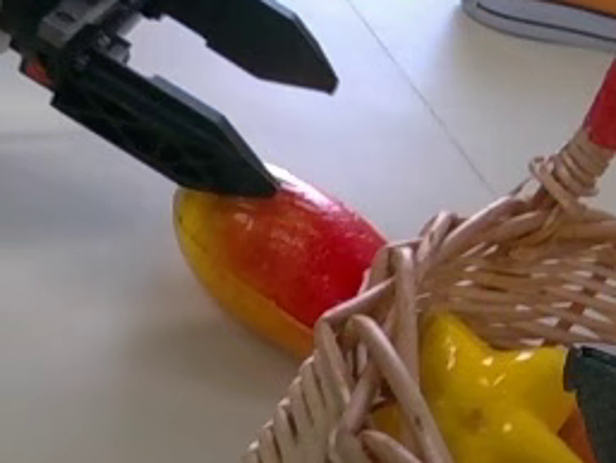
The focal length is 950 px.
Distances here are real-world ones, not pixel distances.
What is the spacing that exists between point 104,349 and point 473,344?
141 mm

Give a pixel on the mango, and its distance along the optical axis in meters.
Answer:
(279, 253), 0.317 meters

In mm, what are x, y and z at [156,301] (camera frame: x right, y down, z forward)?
(-56, 26, 349)

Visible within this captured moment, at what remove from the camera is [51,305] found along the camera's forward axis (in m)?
0.33

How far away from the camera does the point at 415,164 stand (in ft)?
1.67

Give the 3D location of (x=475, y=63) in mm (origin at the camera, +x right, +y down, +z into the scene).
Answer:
(107, -108, 658)

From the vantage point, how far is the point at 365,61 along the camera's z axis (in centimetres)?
61.5

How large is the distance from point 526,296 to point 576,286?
1.5cm

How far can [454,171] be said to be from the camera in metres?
0.51

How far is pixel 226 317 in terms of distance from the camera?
0.35 metres

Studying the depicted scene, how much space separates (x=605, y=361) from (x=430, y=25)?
62.4 cm

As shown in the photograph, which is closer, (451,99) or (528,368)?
(528,368)

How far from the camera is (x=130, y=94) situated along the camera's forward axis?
11.78 inches

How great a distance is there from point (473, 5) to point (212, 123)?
1.433 ft

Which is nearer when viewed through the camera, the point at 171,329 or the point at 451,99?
the point at 171,329

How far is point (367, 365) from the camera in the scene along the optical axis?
193mm

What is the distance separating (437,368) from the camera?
228mm
